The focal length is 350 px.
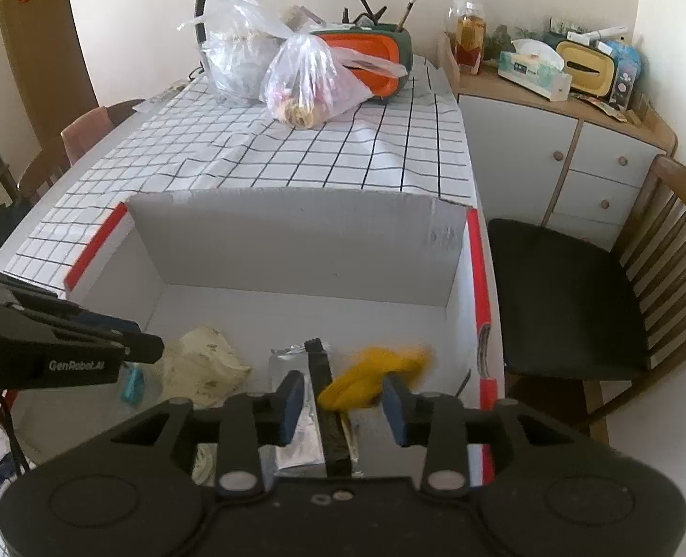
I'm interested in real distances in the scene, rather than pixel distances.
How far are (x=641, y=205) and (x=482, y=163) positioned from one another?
0.455 m

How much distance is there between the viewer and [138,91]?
99.9 cm

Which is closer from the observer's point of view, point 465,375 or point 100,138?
point 465,375

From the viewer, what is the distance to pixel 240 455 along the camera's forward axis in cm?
6.2

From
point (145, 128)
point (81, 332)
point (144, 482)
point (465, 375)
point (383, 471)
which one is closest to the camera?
point (144, 482)

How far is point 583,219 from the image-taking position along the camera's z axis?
0.762 m

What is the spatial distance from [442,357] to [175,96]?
0.918 meters

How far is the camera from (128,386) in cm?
24.1

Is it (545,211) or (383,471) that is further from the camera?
(545,211)

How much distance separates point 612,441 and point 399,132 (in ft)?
3.281

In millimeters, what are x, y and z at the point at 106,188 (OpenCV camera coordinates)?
(-396, -157, 484)

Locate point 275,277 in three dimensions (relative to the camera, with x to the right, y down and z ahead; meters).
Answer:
(-0.058, -0.001, 0.299)

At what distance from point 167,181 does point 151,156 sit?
13.7 cm

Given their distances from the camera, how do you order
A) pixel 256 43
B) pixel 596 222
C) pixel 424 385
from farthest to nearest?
1. pixel 596 222
2. pixel 256 43
3. pixel 424 385

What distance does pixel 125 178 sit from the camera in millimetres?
493

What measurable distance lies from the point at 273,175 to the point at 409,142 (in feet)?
0.681

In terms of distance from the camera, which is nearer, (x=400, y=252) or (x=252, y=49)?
(x=400, y=252)

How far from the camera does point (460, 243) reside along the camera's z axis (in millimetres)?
239

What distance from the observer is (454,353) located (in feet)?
0.745

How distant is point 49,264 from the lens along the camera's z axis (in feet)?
1.221

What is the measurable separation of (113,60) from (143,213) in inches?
46.76

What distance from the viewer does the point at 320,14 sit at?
2.580 ft

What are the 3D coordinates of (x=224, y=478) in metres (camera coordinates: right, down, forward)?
(-0.022, 0.036, 0.055)
